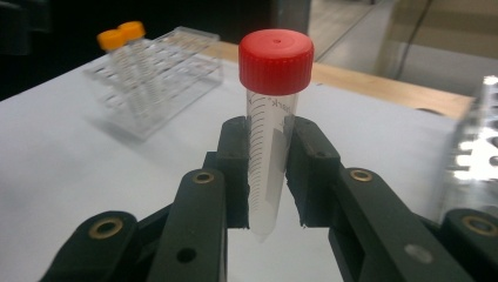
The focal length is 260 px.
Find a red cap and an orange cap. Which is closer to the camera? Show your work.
Red cap: at (275, 49), depth ~ 6.2 cm
Orange cap: at (109, 38), depth ~ 23.6 cm
Compare the depths: 6.2 < 23.6
Closer: red cap
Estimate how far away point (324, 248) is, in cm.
20.4
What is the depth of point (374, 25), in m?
2.375
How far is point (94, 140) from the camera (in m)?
0.313
